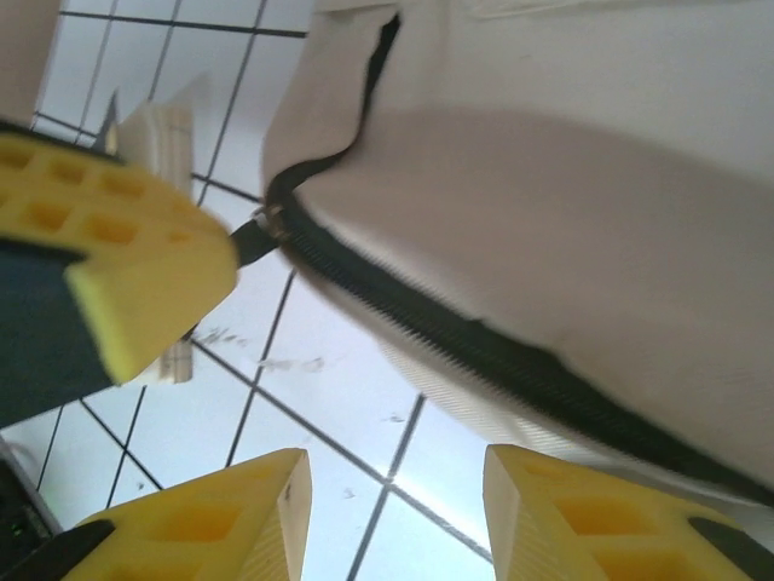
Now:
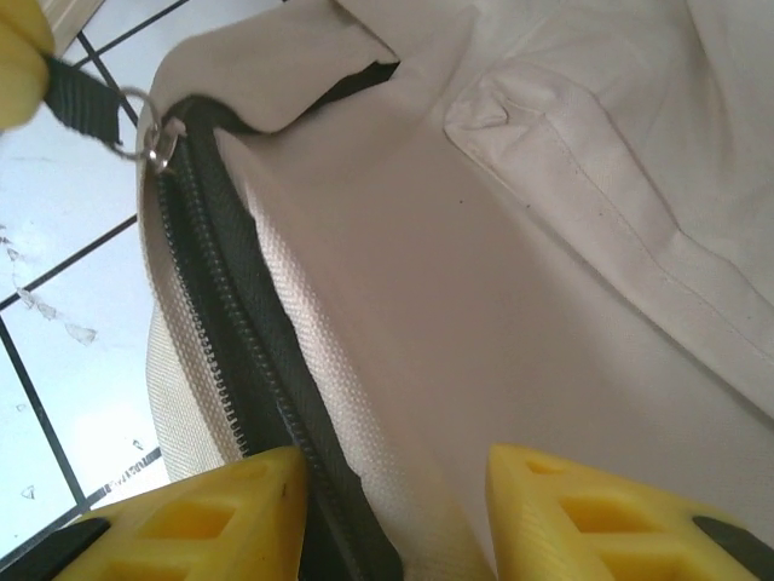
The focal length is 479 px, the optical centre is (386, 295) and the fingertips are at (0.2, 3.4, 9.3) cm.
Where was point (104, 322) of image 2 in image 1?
[320, 348]
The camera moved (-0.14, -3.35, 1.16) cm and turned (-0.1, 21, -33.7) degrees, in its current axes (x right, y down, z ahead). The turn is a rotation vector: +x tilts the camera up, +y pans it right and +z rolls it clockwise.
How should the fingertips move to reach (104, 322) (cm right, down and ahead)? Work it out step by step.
Same point in image 1: (320, 348)
Lens distortion: small
Without the rotation = (320, 348) rotated by (0.1, -21, 33.7) degrees = (111, 247)
Disparity in y = 247 - 322 = -75 px
Pixels from centre = 247 - 295 = -48 px
Depth = (focal length · move down - pixels from centre · move ahead) / disparity = (479 · (-3.35) - (-48) · 1.16) / (-75) = (-1604.65 - (-55.68)) / (-75) = -1548.97 / (-75) = 20.7 cm
Right of the camera = (x - centre x) · depth / focal length = (104 - 386) · 20.7 / 479 = -12.2 cm
Down from the camera = (y - centre y) · depth / focal length = (322 - 295) · 20.7 / 479 = 1.2 cm
Offset = (right, down, depth) - fingertips = (-12.2, 1.2, 20.7) - (0.2, 3.4, 9.3) = (-12.4, -2.2, 11.4) cm
If I closed now, would that point be between the fingertips? no
